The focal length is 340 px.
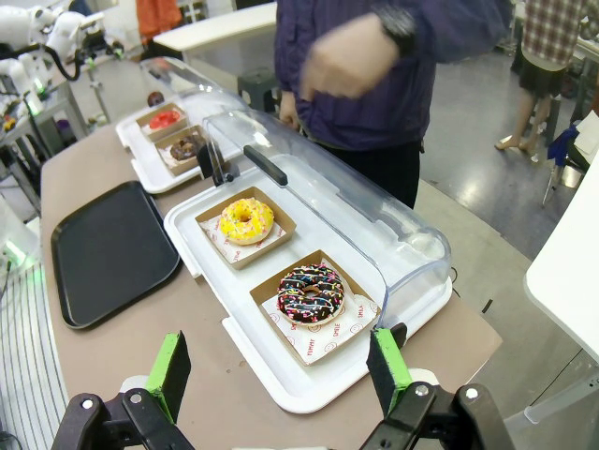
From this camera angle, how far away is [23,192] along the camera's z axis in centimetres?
186.9

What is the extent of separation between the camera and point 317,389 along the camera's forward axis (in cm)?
39.8

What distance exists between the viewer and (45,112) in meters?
1.718

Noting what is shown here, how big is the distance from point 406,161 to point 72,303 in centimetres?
81.0

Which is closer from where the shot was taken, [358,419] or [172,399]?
[172,399]

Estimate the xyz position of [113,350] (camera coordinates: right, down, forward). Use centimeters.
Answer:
(-29.6, 18.8, 45.9)

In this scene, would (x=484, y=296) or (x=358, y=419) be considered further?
(x=484, y=296)

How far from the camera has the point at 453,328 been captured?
441 mm

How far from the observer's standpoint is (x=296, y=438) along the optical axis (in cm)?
36.4

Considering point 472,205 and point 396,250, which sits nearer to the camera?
point 396,250

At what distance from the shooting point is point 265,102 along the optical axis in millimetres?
2526

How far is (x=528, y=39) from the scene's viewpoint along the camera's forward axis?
1499 millimetres

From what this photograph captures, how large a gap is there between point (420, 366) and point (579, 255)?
1.348ft

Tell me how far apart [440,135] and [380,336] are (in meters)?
2.425

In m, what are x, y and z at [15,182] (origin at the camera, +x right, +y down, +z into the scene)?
(-2.273, -0.394, 1.991)

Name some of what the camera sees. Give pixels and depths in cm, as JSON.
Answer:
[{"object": "sprinkled chocolate donut", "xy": [311, 293], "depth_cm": 46.5}]

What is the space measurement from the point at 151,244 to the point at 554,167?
2.268m

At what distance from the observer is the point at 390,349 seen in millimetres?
111
